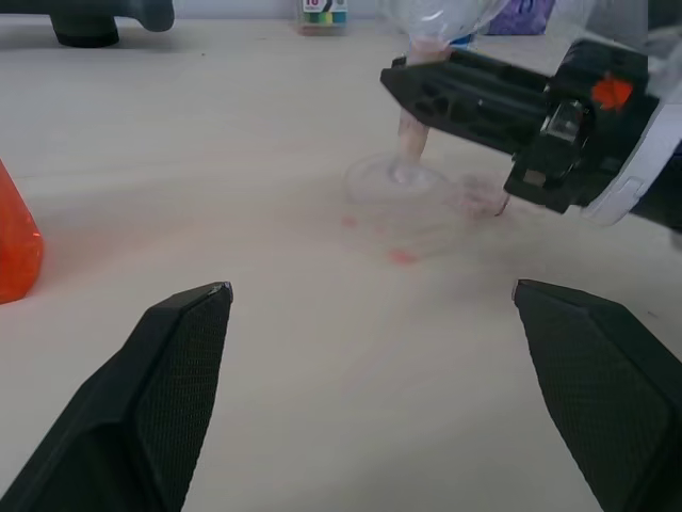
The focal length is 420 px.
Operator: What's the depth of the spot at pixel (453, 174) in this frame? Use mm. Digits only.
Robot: 321
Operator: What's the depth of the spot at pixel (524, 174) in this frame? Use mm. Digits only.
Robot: 178
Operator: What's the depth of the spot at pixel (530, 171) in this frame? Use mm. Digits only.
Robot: 177
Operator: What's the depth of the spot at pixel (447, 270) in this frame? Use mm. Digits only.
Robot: 243
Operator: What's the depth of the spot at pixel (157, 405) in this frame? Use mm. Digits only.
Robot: 63
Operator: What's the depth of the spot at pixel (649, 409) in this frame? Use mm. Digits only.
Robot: 60
